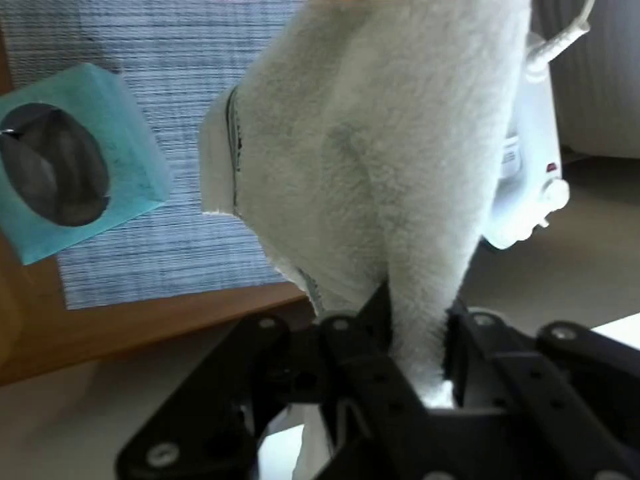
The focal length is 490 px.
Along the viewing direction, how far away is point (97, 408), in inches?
22.5 inches
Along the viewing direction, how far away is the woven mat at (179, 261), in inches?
20.4 inches
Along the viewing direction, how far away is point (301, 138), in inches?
5.9 inches
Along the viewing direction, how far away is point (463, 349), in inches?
4.8 inches
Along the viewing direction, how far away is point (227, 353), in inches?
4.4 inches
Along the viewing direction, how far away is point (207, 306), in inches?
21.2 inches
